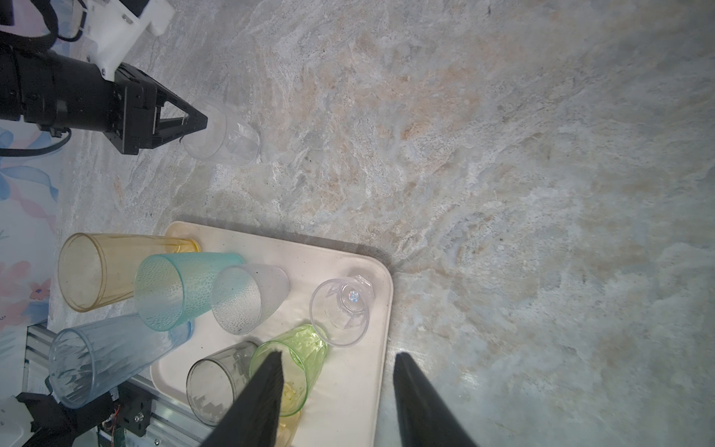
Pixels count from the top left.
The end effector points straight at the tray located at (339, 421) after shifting 0.005 meters to the left and 0.278 meters down.
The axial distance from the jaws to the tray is 0.125 meters.
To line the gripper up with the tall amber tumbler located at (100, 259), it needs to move 0.267 meters to the left.
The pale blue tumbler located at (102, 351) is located 0.352 meters from the end effector's fingertips.
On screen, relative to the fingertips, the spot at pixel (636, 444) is lower.
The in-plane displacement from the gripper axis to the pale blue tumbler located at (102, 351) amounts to 0.280 meters to the left and 0.167 meters down.
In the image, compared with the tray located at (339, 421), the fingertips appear higher.
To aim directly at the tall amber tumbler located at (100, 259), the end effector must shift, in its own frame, down.
